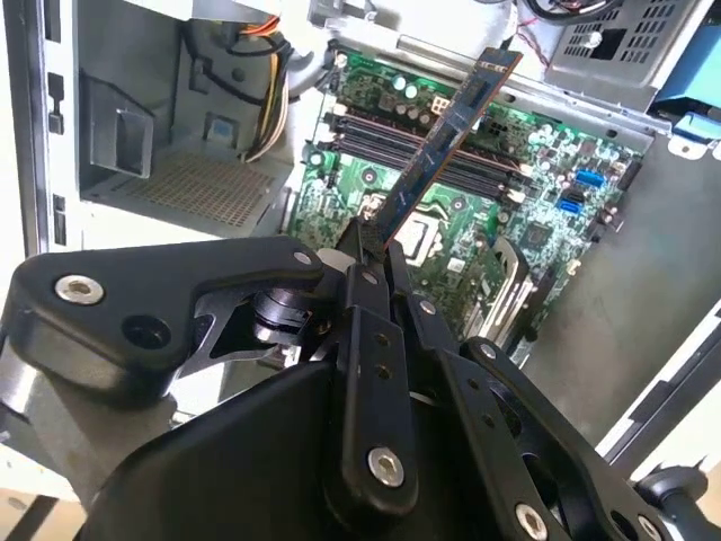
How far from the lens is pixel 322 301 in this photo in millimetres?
115

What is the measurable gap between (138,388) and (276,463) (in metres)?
0.023

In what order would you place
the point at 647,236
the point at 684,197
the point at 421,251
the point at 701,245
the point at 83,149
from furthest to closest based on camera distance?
1. the point at 421,251
2. the point at 647,236
3. the point at 684,197
4. the point at 701,245
5. the point at 83,149

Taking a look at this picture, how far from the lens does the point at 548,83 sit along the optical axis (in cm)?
31.6

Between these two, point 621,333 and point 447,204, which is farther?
point 447,204

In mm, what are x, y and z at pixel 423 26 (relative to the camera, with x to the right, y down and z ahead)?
(45, -172, 314)

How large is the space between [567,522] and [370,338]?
5.0 centimetres

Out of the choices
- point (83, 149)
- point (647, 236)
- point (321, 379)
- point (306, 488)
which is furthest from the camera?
point (647, 236)

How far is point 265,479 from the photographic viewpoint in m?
0.060

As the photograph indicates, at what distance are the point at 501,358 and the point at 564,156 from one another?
0.273m

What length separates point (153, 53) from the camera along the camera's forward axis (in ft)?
0.890

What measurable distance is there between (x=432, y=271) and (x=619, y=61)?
20.7 centimetres

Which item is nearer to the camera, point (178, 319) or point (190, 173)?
point (178, 319)

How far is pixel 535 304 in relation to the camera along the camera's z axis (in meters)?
0.394

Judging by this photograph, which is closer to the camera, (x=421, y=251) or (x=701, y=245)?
(x=701, y=245)

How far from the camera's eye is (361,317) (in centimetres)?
9.6

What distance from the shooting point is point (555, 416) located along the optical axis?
3.98 inches

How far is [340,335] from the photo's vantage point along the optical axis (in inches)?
3.74

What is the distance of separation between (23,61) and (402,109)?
8.54 inches

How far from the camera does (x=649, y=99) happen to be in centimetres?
19.5

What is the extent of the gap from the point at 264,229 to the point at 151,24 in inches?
5.27

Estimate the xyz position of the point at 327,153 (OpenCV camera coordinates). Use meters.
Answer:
(-0.025, -0.089, 0.344)

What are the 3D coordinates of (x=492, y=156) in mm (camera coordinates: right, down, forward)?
(100, -85, 331)
